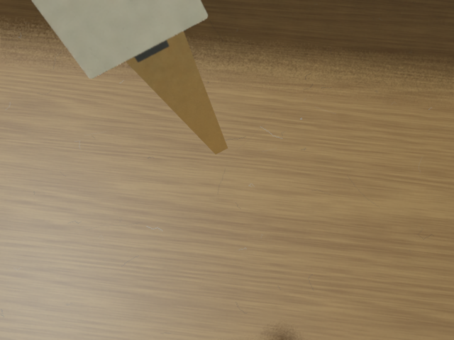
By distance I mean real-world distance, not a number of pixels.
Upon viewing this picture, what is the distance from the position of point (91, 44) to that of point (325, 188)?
31.0 cm

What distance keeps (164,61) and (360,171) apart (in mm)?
283

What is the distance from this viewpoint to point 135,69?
10.24 inches

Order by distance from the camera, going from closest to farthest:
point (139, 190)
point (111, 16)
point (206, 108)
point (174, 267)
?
point (111, 16)
point (206, 108)
point (174, 267)
point (139, 190)

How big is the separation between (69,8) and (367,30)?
45.1 centimetres

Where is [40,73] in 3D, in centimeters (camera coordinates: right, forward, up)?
(-15.6, 57.6, 8.1)

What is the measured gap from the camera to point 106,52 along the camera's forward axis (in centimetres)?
22.4

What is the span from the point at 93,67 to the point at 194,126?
0.084m

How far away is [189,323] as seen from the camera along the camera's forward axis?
43.3 centimetres

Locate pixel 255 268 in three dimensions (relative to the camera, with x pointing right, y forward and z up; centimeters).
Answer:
(1.9, 45.9, -6.5)

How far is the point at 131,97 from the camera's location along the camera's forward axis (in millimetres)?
560

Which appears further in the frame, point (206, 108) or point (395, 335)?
point (395, 335)

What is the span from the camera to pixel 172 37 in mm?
254

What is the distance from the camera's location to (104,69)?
22.8cm

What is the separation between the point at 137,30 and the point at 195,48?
15.05 inches

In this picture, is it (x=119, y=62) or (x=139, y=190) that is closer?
(x=119, y=62)

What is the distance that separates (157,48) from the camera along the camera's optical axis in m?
0.234

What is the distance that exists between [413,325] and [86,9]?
0.312 m

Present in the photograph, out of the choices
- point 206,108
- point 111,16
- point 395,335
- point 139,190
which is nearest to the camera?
point 111,16

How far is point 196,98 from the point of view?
0.289m

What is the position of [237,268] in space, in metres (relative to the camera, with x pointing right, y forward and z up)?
(0.007, 0.459, -0.065)

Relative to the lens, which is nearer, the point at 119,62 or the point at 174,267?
the point at 119,62

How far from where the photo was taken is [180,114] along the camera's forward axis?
0.963 ft
